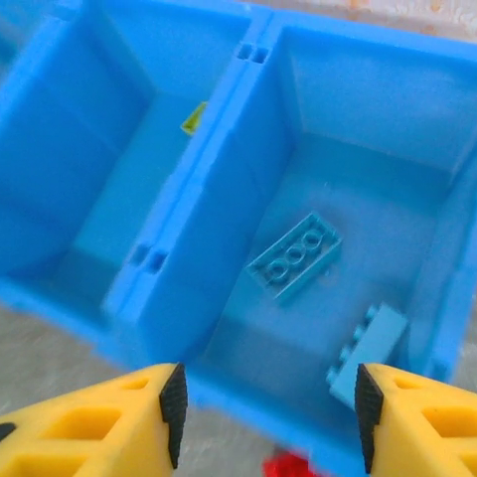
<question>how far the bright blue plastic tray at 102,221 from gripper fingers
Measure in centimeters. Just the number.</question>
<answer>29.2</answer>
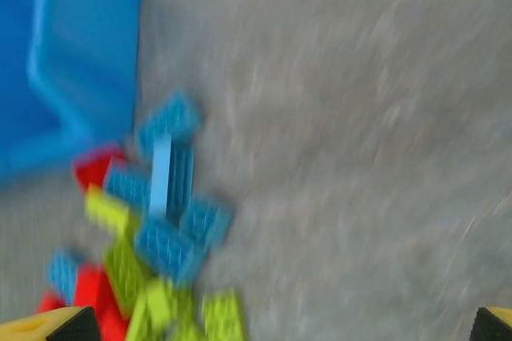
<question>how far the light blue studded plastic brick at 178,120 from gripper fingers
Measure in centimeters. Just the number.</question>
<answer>28.7</answer>
